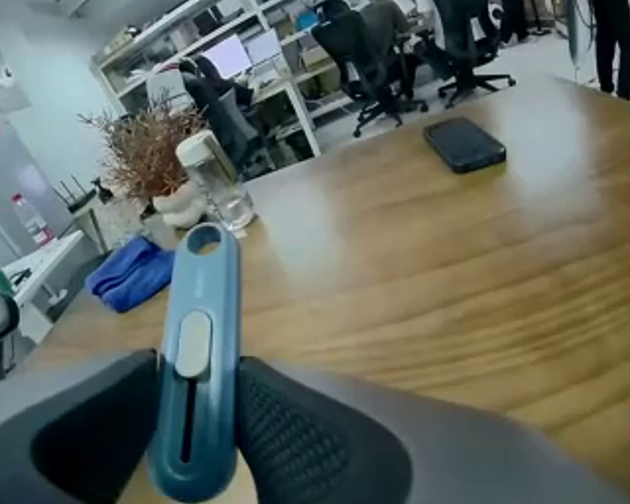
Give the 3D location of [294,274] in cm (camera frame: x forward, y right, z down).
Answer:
(34.7, -2.3, 2.6)

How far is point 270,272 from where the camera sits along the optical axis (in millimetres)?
365

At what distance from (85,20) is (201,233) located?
436.6 centimetres

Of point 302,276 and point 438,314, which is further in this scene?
point 302,276

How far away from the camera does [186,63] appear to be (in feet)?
4.839

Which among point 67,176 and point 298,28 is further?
point 298,28

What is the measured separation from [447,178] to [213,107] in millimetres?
1694

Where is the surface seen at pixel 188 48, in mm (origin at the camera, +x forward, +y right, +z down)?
(2462, -1190, -2140)

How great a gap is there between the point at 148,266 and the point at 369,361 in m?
0.352

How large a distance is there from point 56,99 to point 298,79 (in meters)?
2.322

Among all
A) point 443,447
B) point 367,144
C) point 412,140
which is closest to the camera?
point 443,447

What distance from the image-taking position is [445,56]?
6.809ft

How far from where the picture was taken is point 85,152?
1967 millimetres

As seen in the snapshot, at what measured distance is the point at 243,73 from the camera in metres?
2.296

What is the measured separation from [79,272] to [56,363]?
125.5cm

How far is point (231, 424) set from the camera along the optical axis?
0.101 m

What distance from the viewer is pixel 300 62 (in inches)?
107.56

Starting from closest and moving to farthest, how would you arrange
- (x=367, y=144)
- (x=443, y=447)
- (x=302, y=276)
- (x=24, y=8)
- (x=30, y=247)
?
(x=443, y=447) < (x=302, y=276) < (x=367, y=144) < (x=30, y=247) < (x=24, y=8)

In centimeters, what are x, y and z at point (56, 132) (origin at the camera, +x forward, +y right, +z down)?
(163.4, -200.8, -94.1)

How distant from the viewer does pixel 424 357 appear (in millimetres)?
229

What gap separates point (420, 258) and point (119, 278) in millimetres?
415

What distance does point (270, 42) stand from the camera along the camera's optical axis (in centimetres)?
218.4
